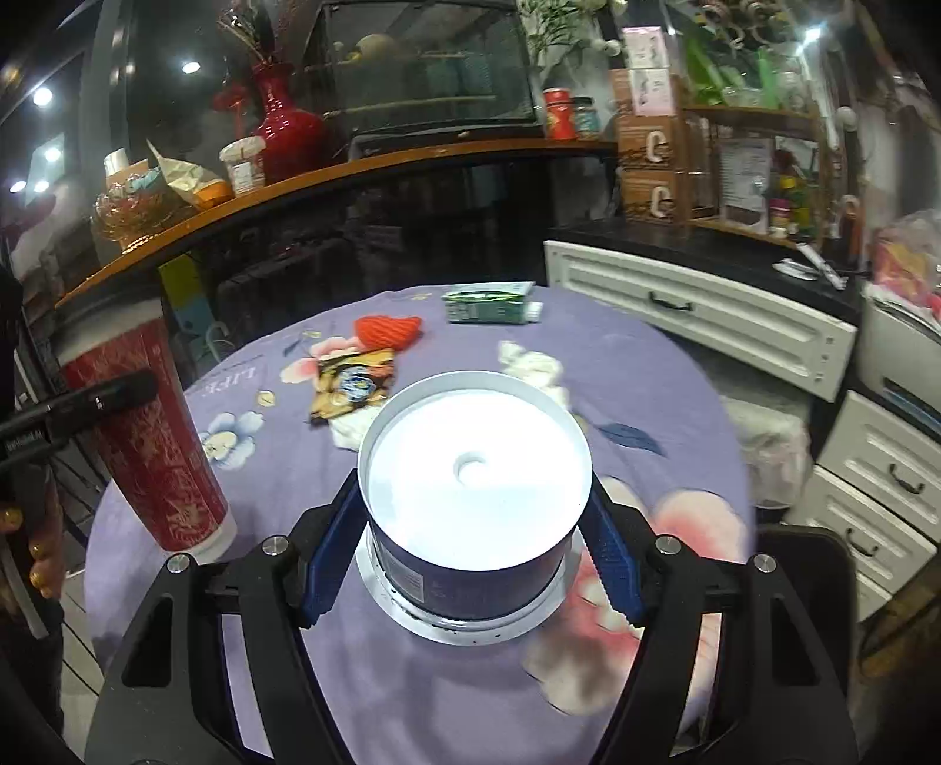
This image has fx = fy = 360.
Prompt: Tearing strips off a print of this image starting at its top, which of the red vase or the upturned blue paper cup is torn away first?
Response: The red vase.

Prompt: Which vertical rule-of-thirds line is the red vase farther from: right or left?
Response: Right.

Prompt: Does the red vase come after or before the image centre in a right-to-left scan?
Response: After.

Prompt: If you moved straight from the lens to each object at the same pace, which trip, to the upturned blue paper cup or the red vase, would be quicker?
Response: The upturned blue paper cup.

